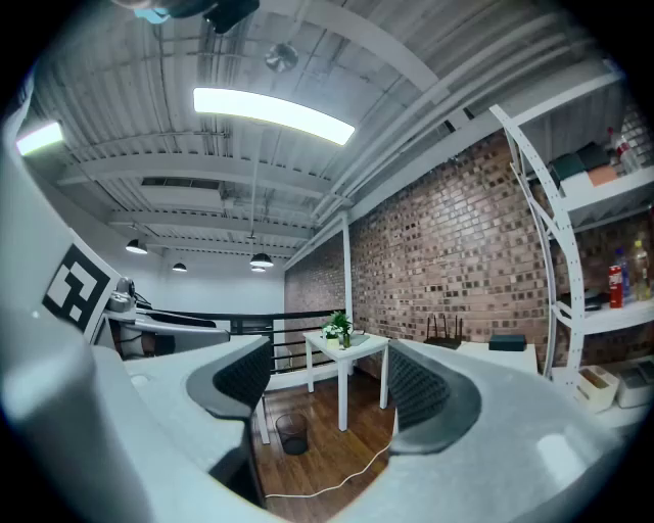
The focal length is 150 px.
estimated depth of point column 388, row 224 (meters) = 1.78
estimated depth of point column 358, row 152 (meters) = 1.72
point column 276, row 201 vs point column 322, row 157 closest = point column 322, row 157
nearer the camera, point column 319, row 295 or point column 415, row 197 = point column 415, row 197
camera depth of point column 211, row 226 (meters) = 2.83
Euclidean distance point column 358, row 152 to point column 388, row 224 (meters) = 1.00
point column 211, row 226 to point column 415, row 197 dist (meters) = 3.74
